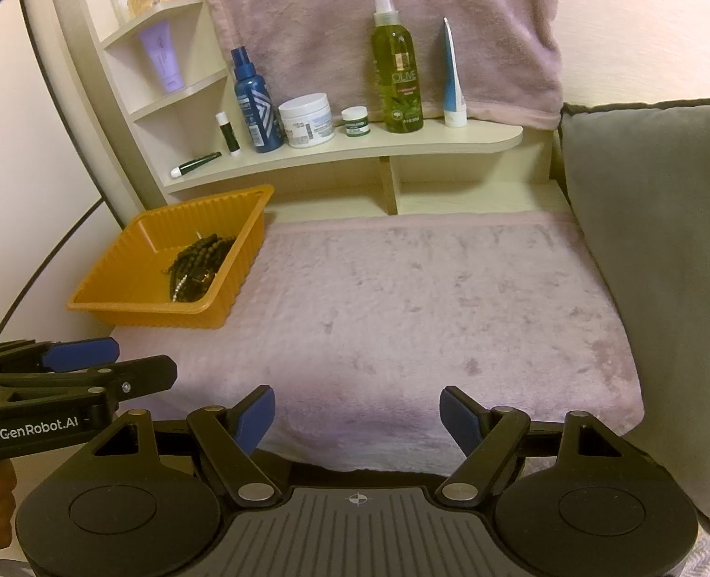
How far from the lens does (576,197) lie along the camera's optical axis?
304 mm

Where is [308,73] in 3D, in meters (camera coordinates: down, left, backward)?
(-0.285, 0.060, -0.336)

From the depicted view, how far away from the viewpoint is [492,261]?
0.307 metres

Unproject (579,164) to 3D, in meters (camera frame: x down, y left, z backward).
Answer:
(-0.154, -0.272, -0.284)

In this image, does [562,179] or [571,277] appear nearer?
[571,277]

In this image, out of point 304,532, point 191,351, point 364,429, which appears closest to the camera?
point 304,532

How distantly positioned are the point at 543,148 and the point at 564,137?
70 mm

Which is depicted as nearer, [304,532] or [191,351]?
[304,532]

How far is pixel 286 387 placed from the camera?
0.839 ft

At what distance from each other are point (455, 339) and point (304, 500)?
0.221 metres

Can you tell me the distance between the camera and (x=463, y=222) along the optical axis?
364mm

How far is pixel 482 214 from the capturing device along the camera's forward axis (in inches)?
14.50

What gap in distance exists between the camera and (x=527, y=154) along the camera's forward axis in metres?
0.381

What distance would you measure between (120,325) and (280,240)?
11.25 inches

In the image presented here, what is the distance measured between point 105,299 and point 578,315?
618mm

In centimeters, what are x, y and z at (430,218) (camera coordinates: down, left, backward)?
(-9.0, -9.6, -38.3)

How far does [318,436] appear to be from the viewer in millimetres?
222

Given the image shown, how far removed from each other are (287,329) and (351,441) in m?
0.132

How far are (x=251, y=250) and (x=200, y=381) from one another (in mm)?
176

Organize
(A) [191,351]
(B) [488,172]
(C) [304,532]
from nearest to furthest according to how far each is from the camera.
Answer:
(C) [304,532] < (A) [191,351] < (B) [488,172]

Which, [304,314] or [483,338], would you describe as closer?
[483,338]

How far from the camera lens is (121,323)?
1.177ft

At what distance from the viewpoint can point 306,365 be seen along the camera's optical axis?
26.9cm
